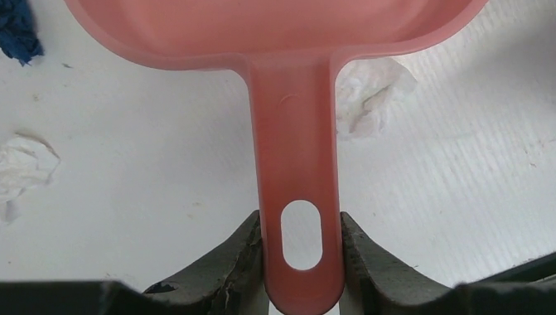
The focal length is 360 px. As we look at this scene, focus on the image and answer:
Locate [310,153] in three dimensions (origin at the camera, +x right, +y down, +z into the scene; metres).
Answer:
(0.009, -0.001, 0.098)

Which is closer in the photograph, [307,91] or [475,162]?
[307,91]

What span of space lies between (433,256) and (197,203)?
18.1 cm

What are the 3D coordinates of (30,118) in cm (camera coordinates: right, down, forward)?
(-18.2, -2.8, 28.2)

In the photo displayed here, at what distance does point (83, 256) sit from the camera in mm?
305

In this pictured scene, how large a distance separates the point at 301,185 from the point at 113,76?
0.694 feet

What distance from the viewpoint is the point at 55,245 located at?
12.07 inches

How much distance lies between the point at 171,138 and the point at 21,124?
0.380 feet

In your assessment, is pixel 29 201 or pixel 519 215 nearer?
pixel 519 215

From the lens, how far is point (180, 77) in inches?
10.04

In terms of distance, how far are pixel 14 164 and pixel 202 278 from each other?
27.9cm

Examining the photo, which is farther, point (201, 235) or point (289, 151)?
point (201, 235)

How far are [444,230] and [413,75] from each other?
0.370ft

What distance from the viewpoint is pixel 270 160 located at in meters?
0.10

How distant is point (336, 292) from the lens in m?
0.11

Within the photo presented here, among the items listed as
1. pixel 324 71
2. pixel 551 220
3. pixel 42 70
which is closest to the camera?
pixel 324 71

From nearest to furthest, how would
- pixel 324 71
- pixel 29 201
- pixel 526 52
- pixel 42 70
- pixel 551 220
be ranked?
1. pixel 324 71
2. pixel 526 52
3. pixel 551 220
4. pixel 42 70
5. pixel 29 201

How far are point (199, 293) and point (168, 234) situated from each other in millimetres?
233

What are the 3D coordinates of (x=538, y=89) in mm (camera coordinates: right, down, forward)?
(167, -44, 217)

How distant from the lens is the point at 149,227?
28.8 centimetres

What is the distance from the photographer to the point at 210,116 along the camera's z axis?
10.16 inches

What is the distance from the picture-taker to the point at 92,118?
273 millimetres

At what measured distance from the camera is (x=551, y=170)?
0.23 m
